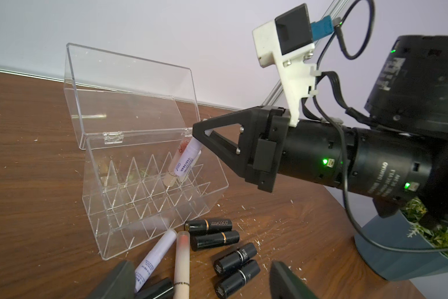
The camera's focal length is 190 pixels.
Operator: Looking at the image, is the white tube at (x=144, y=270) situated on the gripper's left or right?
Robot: Confirmed: left.
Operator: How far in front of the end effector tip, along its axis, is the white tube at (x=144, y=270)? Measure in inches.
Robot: The white tube at (x=144, y=270): 3.1 inches.
